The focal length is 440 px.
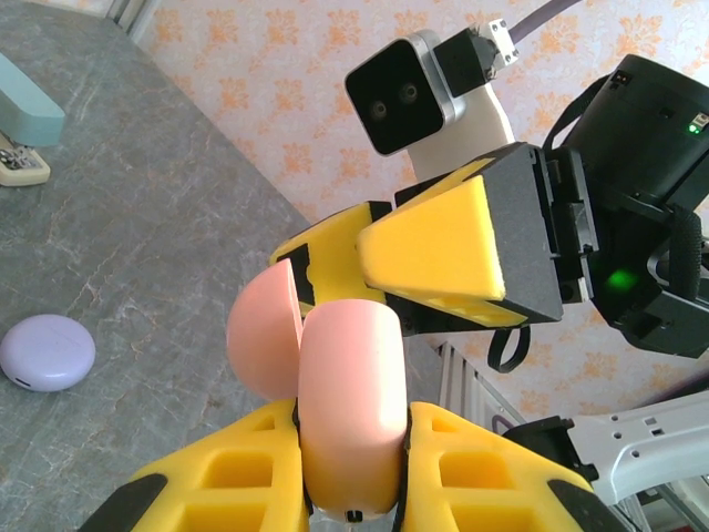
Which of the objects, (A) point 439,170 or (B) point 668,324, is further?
(B) point 668,324

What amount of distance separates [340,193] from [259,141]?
155 millimetres

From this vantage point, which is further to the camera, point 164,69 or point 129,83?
point 164,69

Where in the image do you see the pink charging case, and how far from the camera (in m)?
(347, 382), 0.072 m

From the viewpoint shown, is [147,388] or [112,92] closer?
[147,388]

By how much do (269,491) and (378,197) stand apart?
635 mm

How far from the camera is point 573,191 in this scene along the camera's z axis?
0.162 m

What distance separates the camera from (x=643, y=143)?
196 millimetres

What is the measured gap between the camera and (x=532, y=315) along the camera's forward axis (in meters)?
0.132

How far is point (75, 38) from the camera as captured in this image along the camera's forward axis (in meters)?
0.527

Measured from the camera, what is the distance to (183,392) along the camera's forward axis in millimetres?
325

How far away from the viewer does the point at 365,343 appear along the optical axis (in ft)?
0.252

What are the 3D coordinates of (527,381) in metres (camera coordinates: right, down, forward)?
(0.295, 0.189, 0.716)

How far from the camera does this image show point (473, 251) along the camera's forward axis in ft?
0.382

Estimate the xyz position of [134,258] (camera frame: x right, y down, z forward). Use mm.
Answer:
(-185, -7, 374)

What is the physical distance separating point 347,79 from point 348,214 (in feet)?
0.211

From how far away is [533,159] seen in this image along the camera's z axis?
0.485 feet

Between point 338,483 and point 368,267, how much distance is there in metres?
0.059
